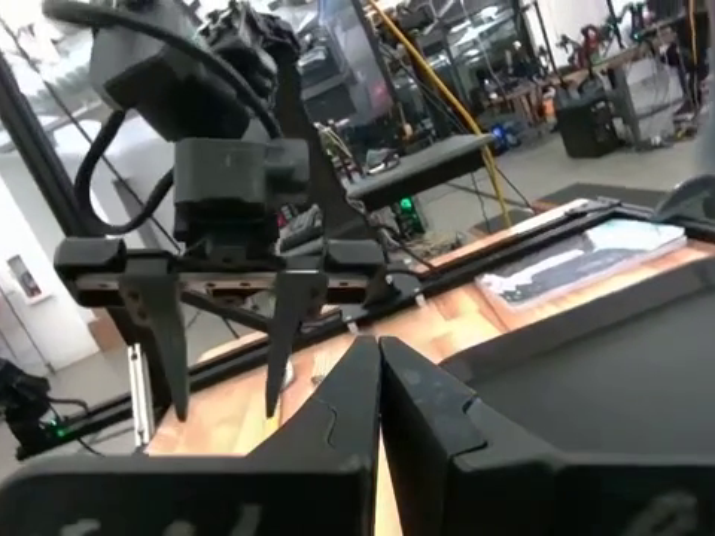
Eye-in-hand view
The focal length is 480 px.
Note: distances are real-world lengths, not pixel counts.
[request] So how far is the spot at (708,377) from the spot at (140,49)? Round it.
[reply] The distance is about 43 cm.
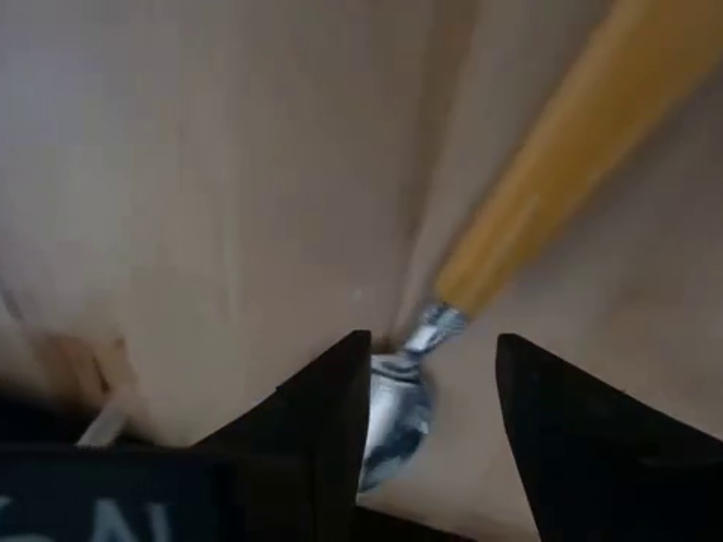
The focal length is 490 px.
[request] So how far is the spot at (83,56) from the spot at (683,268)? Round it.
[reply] The distance is about 15 cm.
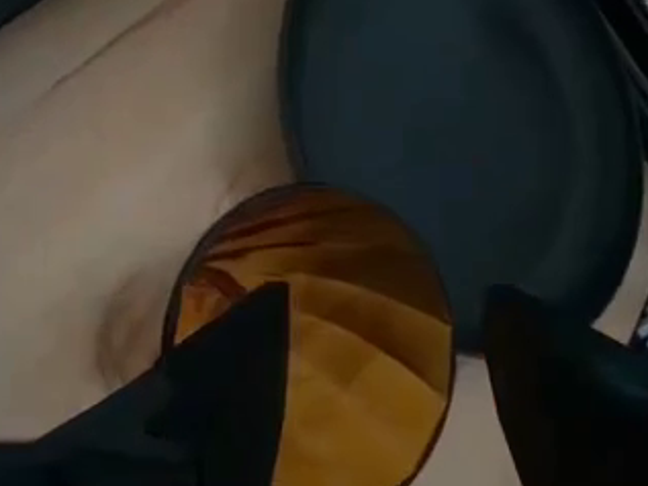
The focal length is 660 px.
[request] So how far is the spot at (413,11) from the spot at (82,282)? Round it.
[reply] The distance is about 22 cm.
